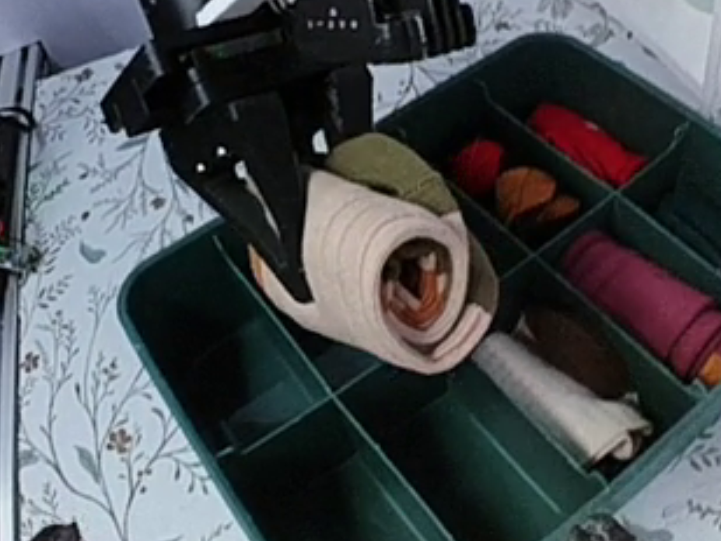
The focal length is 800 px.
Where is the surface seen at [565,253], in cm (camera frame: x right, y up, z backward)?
(10.5, 0.8, -39.9)

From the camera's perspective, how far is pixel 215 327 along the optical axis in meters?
0.455

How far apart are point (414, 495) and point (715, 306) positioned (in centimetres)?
16.7

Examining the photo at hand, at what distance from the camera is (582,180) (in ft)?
1.365

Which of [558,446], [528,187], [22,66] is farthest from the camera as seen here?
[22,66]

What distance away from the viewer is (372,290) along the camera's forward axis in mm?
237

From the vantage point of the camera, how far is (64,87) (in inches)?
26.23

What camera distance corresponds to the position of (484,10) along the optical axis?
62.9cm

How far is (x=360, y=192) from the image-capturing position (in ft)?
0.871

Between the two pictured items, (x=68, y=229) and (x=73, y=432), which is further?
(x=68, y=229)

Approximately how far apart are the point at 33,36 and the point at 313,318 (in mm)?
579

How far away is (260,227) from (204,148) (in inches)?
1.40

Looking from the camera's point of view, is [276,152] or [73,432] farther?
[73,432]

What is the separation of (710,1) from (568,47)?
0.495ft

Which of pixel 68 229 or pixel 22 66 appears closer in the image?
pixel 68 229

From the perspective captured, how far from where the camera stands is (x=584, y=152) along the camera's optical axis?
44.5 cm

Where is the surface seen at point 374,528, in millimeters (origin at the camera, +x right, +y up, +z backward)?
(8, -129, -384)

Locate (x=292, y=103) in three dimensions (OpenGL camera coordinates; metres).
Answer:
(-0.025, 0.061, -0.285)

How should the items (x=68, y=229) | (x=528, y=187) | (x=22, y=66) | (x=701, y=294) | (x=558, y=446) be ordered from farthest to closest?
(x=22, y=66) → (x=68, y=229) → (x=528, y=187) → (x=701, y=294) → (x=558, y=446)

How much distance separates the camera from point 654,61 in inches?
21.85

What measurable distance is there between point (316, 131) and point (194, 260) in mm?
156

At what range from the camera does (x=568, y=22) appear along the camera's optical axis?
60.1cm

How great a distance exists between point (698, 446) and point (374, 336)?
223 millimetres
